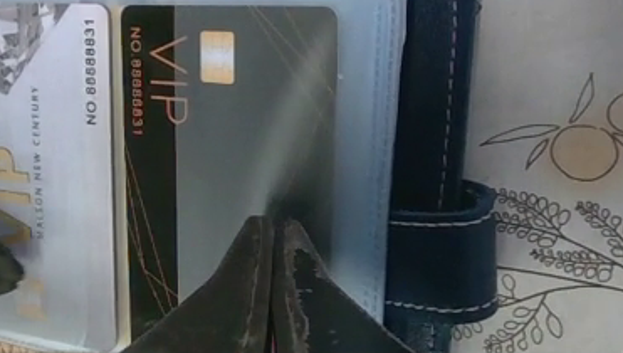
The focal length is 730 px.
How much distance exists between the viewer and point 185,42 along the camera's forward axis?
154 mm

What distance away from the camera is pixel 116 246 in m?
0.173

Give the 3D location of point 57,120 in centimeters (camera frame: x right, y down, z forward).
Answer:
(-6.1, -1.4, 17.2)

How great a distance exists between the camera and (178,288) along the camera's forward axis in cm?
16.9

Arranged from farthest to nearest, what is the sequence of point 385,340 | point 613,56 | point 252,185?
point 252,185, point 613,56, point 385,340

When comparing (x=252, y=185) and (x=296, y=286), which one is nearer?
(x=296, y=286)

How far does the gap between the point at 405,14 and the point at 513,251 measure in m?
0.051

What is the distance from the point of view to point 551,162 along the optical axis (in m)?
0.139

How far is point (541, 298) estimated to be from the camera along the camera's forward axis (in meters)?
0.145

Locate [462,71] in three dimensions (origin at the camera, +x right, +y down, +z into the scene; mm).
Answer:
(29, -20, 140)

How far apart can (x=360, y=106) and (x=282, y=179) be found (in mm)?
23

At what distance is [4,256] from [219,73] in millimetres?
72

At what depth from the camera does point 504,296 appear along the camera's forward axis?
0.485 feet

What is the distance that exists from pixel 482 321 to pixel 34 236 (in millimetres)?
111

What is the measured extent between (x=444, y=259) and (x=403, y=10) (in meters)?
0.049

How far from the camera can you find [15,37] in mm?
172

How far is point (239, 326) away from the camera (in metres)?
0.091

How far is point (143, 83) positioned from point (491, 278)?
85 millimetres

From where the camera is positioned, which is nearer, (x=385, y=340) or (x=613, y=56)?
(x=385, y=340)

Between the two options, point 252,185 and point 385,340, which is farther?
point 252,185

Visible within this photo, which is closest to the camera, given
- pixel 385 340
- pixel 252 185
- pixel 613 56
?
pixel 385 340

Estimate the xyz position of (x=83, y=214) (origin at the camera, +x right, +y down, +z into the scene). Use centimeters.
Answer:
(-5.6, 0.9, 17.5)

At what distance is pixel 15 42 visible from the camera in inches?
6.78
